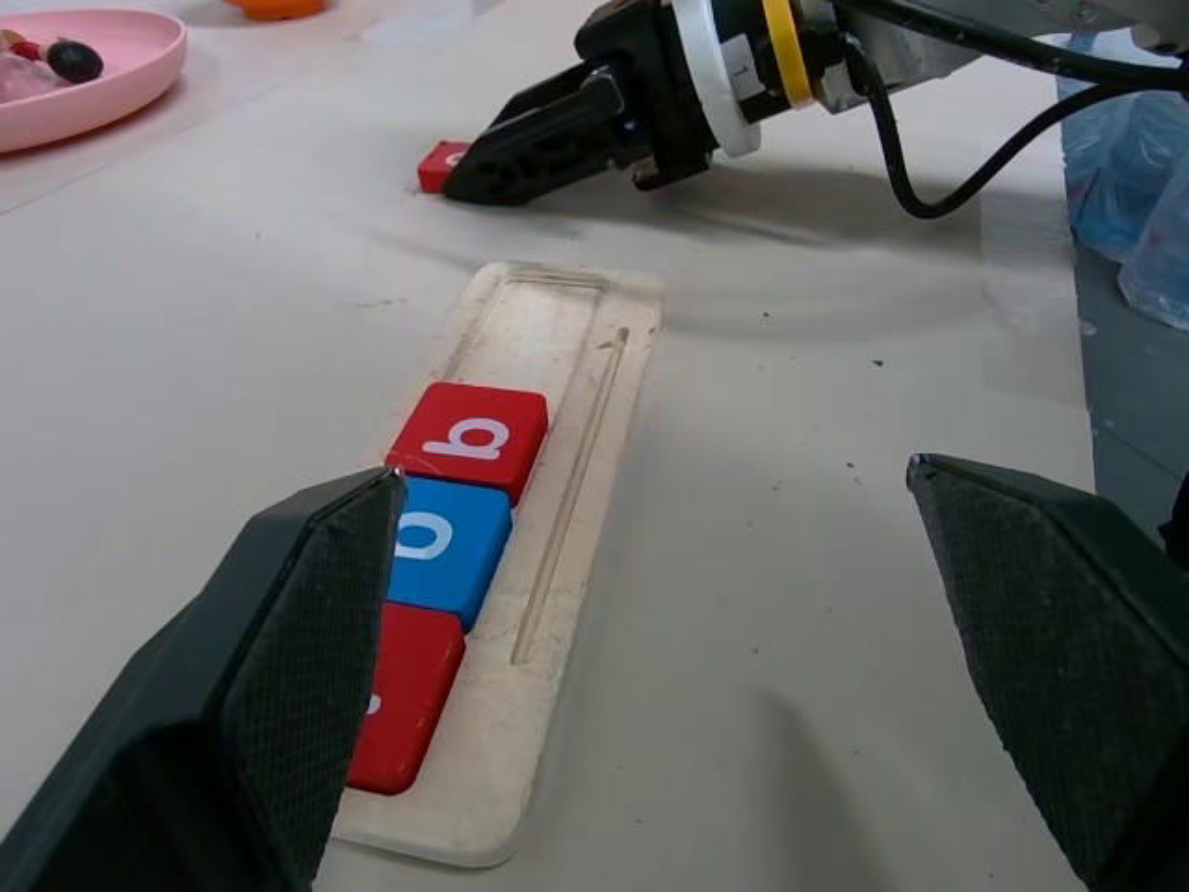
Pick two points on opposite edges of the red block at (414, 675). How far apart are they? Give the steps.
Physical size ≈ 3.1 cm
Opposite edges: (389, 793), (428, 610)
Size in pixels = √((428 - 389)² + (793 - 610)²) = 187 px
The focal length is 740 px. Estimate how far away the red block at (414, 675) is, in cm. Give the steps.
Depth = focal length · physical size / size in pixels = 740 · 3.1 / 187 = 12.3 cm
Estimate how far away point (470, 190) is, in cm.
27.7
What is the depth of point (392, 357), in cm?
21.1
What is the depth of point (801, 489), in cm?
16.8
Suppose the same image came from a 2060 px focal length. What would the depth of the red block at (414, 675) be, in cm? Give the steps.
Depth = focal length · physical size / size in pixels = 2060 · 3.1 / 187 = 34.1 cm
